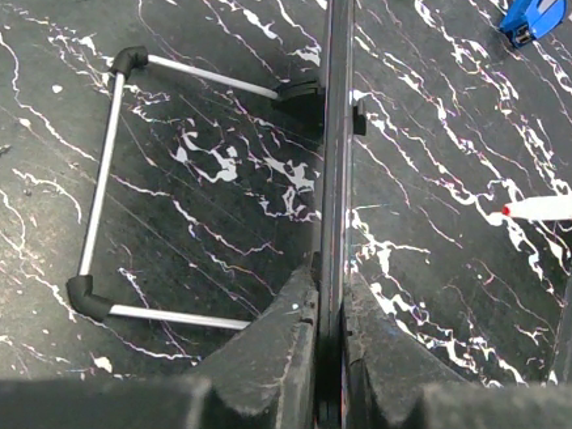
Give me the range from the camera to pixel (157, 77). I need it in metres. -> ~0.347 m.
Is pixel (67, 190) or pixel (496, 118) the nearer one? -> Pixel (67, 190).
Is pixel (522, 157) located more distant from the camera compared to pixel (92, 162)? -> Yes.
